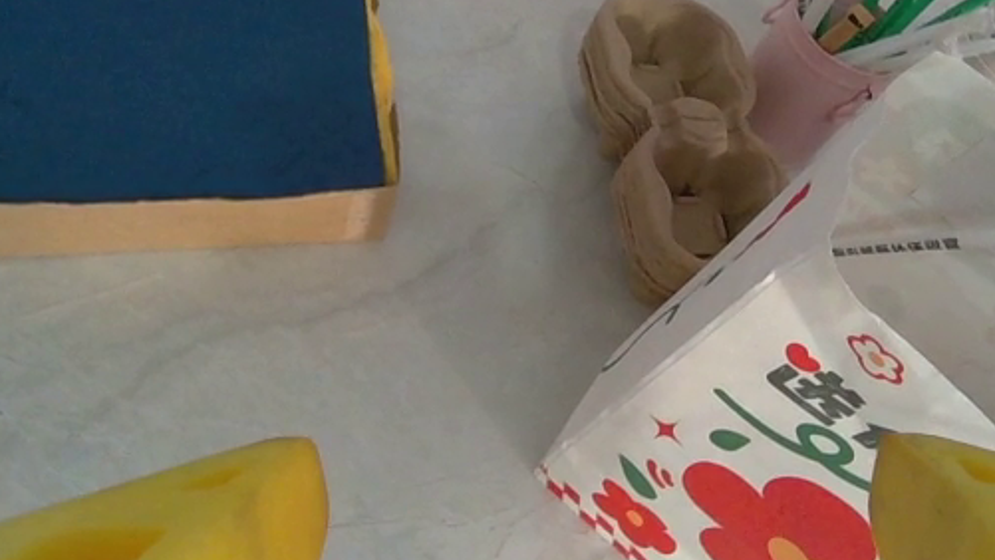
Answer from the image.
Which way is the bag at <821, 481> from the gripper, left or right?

right

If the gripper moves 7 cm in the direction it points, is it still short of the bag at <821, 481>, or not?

yes

